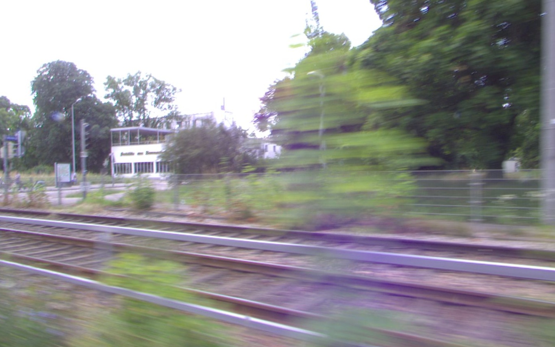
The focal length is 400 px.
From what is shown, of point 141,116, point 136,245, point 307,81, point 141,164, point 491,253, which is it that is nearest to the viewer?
point 307,81

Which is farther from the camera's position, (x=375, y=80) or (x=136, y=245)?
(x=136, y=245)

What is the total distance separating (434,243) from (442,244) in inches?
5.8

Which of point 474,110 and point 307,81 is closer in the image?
point 307,81

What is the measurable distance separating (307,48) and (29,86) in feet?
238

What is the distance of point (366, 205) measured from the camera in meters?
2.10

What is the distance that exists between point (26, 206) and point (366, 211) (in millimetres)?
20780

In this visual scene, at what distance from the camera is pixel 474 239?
8333mm

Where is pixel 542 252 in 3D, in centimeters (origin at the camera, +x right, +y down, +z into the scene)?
(485, 139, 698)

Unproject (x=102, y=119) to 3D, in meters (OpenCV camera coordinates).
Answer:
(-26.37, -7.89, 62.70)

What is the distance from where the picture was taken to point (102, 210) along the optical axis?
1644 cm

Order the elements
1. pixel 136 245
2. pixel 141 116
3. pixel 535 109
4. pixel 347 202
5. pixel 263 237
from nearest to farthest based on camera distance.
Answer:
1. pixel 347 202
2. pixel 136 245
3. pixel 263 237
4. pixel 535 109
5. pixel 141 116

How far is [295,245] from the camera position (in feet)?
28.1

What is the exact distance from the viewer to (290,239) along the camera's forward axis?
9216 mm

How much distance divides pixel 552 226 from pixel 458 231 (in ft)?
10.3

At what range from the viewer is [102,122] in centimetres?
6293

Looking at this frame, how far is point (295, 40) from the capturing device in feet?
6.39

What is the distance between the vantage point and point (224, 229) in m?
10.6

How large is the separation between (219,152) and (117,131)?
4590 cm

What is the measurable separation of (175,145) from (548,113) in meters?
18.1

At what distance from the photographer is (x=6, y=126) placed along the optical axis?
74.9 meters

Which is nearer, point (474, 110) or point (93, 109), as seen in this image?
point (474, 110)

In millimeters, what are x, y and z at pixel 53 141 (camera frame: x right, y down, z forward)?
(-32048, -4391, 60120)
